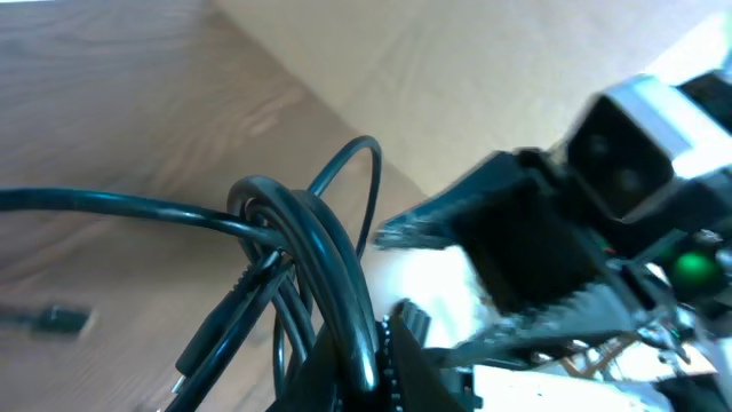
Operator: The surface at column 167, row 65 is how far from the camera (centimetres)? Digits only.
Robot: 65.2
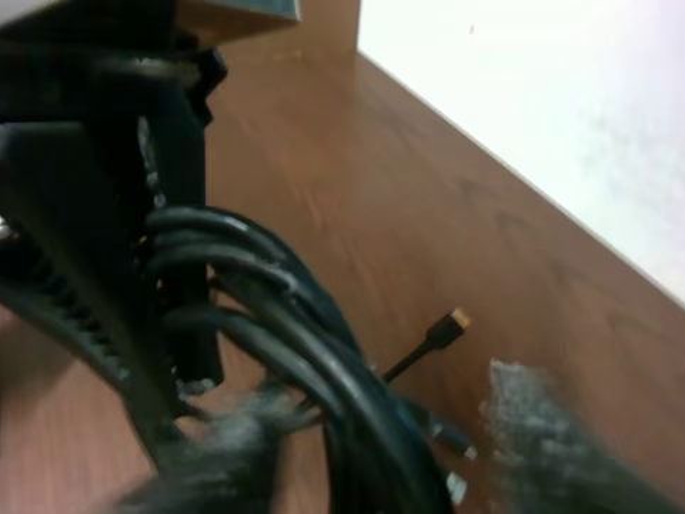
Operator: The surface at column 303, row 441 is how far from the camera (centimetres)? Digits only.
Robot: 42.5
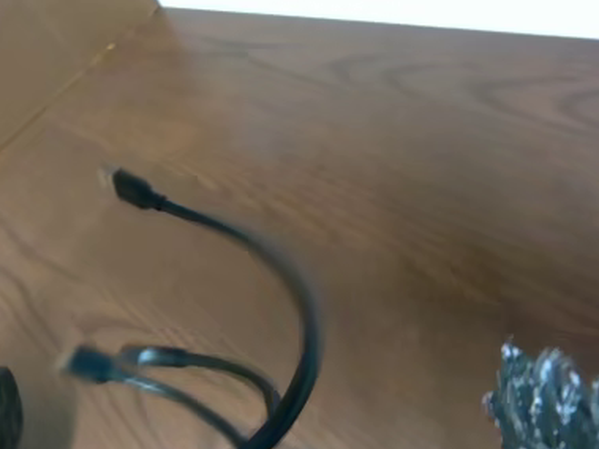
Operator: The surface at column 424, row 218 is how far from the camera (centimetres)? Digits only.
Robot: 51.6
